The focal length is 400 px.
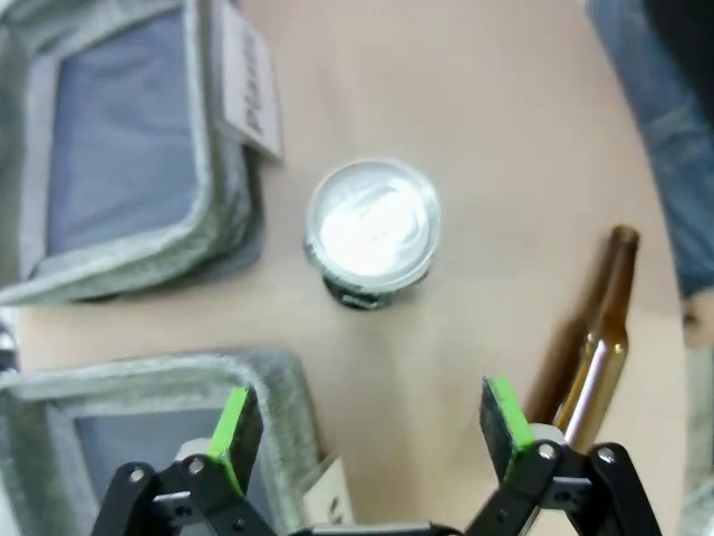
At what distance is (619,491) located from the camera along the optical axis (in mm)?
68

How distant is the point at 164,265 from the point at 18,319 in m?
0.212

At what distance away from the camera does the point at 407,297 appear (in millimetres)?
281

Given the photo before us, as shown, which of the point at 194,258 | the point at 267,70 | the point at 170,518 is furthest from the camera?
the point at 267,70

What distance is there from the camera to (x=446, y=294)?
0.925 ft

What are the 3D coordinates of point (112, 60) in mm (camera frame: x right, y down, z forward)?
(-232, -203, 297)

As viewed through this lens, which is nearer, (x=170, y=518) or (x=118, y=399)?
(x=170, y=518)

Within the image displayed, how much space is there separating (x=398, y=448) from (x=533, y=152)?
0.822ft

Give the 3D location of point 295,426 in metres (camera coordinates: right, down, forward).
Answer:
(-0.037, 0.088, 0.225)

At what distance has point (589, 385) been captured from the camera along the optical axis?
226 millimetres

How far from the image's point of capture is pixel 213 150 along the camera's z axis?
0.200 m

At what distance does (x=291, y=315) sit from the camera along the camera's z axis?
10.99 inches

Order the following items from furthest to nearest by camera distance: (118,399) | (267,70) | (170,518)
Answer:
(267,70), (118,399), (170,518)

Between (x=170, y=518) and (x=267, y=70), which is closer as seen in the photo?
(x=170, y=518)

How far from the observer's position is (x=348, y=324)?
278mm

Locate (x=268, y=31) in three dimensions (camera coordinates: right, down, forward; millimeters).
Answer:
(-80, -219, 315)

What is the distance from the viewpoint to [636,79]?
30.1cm

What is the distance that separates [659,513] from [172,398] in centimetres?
43.1

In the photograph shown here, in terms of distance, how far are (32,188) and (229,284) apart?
8.43 inches

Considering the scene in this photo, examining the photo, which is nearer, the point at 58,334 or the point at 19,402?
the point at 19,402

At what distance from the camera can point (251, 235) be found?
0.938ft

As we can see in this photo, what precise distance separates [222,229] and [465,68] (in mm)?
244

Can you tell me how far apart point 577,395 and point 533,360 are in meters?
0.051
